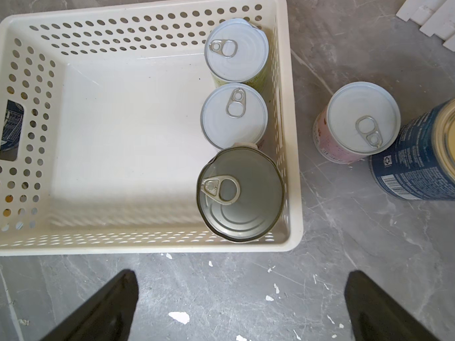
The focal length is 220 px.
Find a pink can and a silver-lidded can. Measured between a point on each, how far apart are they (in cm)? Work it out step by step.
Pink can: at (357, 125), depth: about 23.6 cm
Silver-lidded can: at (235, 49), depth: about 25.9 cm
Offset across the image: about 15.4 cm
Depth offset = 25.9 - 23.6 = 2.3 cm
Straight-line distance = sqrt(offset across the image^2 + depth offset^2) = sqrt(15.4^2 + 2.3^2) = 15.6 cm
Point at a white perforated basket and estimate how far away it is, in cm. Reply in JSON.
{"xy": [105, 74], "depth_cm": 33.5}
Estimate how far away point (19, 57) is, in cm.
28.2
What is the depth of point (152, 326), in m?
0.274
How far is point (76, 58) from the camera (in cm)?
32.9
